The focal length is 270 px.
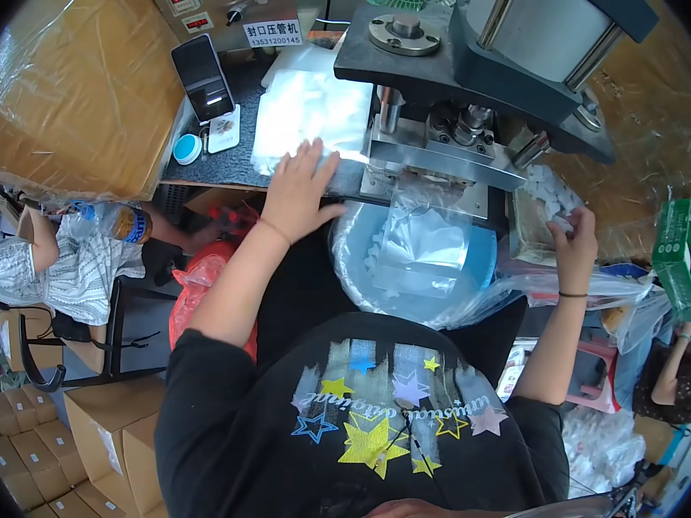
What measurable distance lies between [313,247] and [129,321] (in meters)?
1.132

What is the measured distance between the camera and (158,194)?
0.916 metres

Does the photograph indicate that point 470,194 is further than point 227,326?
Yes

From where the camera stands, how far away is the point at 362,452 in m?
0.222

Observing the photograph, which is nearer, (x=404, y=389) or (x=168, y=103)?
(x=404, y=389)

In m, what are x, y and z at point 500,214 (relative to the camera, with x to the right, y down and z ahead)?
(0.287, -0.083, 0.432)

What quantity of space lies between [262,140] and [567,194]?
0.562 metres

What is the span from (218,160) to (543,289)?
0.644 meters

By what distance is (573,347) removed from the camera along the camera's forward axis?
28.5 cm

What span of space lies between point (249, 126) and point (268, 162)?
0.101 m

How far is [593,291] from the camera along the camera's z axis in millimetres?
338

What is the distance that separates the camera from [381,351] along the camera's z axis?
0.380 m

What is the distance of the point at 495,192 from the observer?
42.4 centimetres

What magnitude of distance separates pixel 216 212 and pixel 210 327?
61.9 cm

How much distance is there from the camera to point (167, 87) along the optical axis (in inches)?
13.36

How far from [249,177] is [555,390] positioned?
623 millimetres

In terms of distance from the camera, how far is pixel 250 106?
44.7 cm

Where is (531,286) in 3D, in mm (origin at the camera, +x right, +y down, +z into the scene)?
(346, 50, 410)

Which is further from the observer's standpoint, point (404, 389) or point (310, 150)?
point (310, 150)

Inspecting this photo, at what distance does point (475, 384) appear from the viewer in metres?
0.319

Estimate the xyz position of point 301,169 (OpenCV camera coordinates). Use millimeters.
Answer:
(-69, -140, 398)
